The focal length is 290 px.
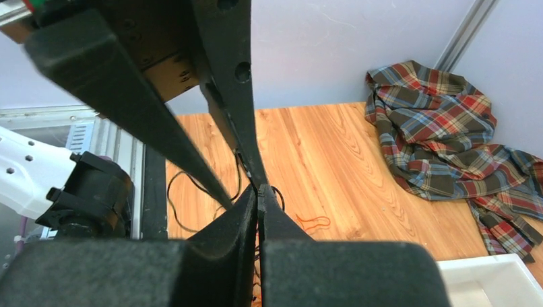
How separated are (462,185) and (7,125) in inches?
33.09

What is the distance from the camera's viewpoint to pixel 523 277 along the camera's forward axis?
365mm

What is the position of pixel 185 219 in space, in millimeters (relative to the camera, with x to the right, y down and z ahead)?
(-132, 102, 446)

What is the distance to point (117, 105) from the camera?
0.313 ft

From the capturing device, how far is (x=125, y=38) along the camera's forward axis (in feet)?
0.325

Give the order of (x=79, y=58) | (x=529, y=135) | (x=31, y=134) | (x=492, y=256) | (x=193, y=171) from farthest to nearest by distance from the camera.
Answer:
(x=529, y=135) → (x=31, y=134) → (x=492, y=256) → (x=193, y=171) → (x=79, y=58)

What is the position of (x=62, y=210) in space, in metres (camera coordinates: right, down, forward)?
(-0.206, 0.056, 0.283)

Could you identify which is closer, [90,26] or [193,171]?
[90,26]

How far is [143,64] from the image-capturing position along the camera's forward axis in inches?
4.62

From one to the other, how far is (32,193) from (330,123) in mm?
523

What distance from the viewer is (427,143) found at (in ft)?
1.896

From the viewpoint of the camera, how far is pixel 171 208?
0.456 meters

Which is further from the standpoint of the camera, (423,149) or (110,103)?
(423,149)

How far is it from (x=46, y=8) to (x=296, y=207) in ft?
1.443

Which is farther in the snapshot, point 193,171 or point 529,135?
point 529,135

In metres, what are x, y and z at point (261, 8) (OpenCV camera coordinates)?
(-0.018, -0.265, 0.526)

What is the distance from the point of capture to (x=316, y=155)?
0.570 meters

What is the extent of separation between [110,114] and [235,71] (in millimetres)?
50

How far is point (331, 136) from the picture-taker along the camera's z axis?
61.3 centimetres

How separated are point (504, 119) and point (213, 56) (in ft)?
2.422

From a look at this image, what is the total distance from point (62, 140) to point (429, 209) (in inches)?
26.45

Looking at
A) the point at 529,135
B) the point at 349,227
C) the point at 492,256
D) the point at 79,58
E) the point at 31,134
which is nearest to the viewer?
the point at 79,58

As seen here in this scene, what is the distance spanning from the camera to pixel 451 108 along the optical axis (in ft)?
2.036
